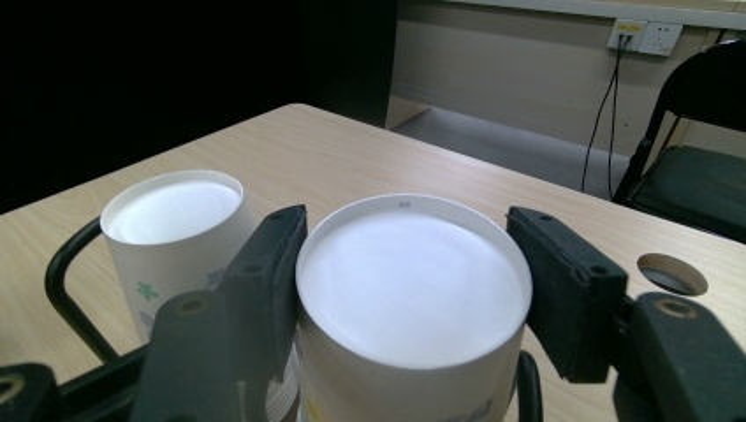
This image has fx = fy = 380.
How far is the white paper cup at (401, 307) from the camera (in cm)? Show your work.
Actual span ≈ 4.6 cm
Endpoints: (303, 307), (528, 307)
Apparent span = 528 - 303 = 225 px
Depth = focal length * actual span / apparent span = 380 * 4.6 / 225 = 7.8 cm
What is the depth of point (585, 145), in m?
1.37
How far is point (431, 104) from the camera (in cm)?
166.3
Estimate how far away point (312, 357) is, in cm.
8.0
